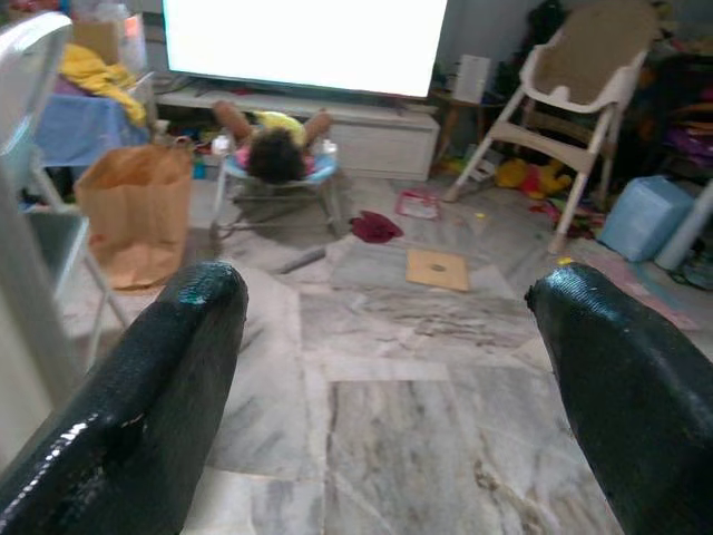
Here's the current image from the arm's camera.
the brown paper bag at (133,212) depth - 115.5 cm
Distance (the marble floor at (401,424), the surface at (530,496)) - 29.2 cm
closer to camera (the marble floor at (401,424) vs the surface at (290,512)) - the surface at (290,512)
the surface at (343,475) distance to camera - 90.1 cm
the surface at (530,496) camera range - 91.1 cm
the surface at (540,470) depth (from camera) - 96.1 cm
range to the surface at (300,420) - 98.8 cm
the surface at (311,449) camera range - 93.7 cm
